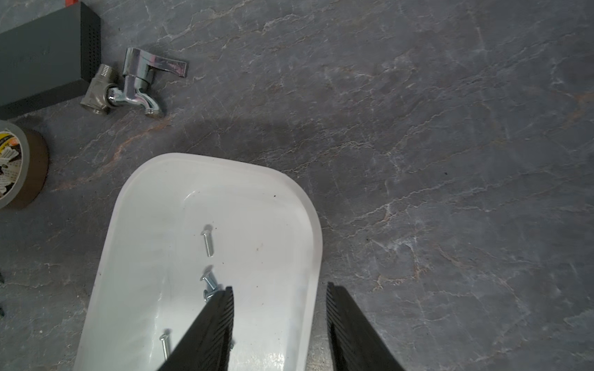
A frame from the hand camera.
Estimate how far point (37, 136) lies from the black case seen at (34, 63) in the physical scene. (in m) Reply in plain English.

Estimated: 0.085 meters.

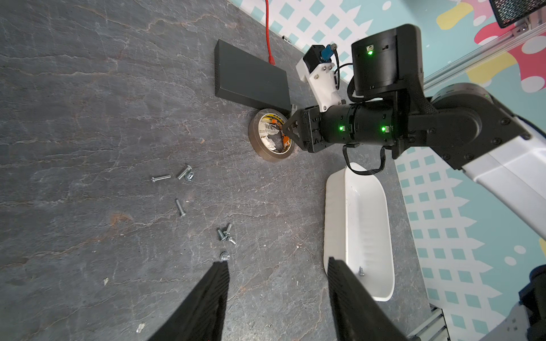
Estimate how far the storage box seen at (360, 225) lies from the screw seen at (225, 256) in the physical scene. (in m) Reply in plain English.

Estimated: 0.352 meters.

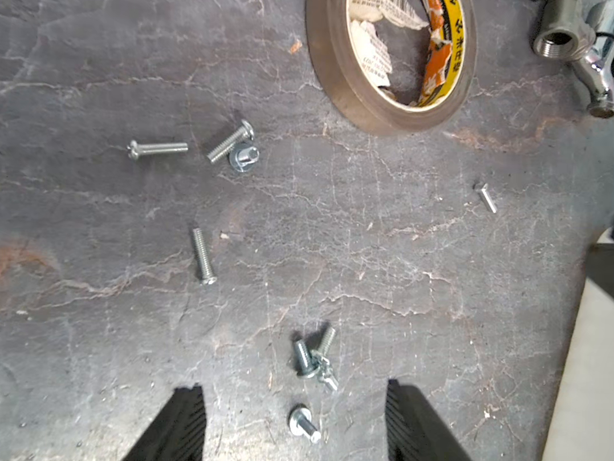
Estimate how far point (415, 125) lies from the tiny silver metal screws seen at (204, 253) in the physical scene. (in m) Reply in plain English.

Estimated: 0.117 meters.

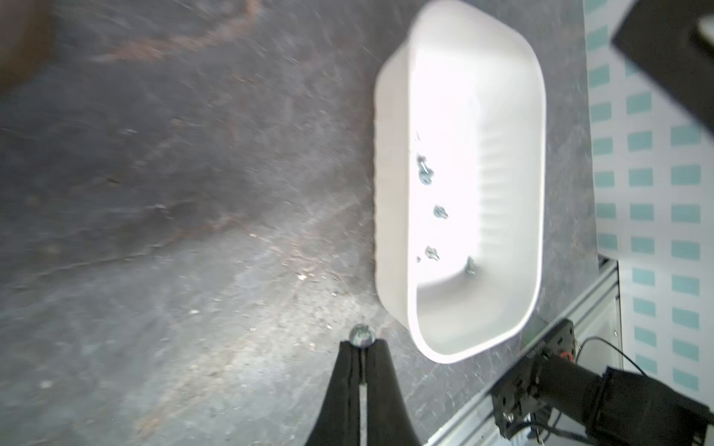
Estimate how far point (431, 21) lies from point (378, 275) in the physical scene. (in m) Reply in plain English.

Estimated: 0.179 meters.

